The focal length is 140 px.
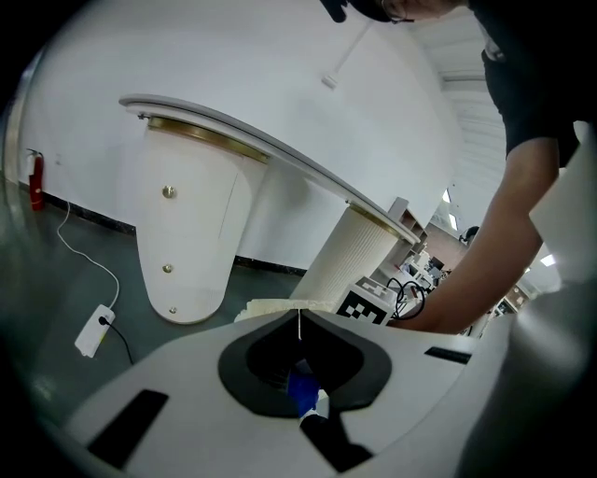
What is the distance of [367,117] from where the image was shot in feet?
2.24

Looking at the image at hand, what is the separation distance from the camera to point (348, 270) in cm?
61.2

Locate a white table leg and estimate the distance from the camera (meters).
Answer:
(182, 234), 0.297 meters

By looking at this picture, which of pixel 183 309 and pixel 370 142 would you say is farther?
pixel 370 142

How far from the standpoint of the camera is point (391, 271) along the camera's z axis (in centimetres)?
125.1

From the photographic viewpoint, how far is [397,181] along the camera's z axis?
1.02 m

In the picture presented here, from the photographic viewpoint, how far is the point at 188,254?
336 millimetres

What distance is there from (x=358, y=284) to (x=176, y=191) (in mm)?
383

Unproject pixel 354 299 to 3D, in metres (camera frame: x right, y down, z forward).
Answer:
(0.071, 0.073, 0.165)

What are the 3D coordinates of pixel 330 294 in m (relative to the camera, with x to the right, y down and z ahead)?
(0.161, 0.265, 0.670)

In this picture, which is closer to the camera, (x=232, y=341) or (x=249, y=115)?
(x=232, y=341)

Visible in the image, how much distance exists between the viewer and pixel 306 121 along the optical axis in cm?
62.9

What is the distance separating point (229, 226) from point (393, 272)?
4.901 feet

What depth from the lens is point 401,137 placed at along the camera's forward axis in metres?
0.81

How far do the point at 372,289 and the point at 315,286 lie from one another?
55.4 centimetres

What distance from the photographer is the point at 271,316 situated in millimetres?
93

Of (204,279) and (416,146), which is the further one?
(416,146)

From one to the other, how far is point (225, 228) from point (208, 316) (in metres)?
0.49
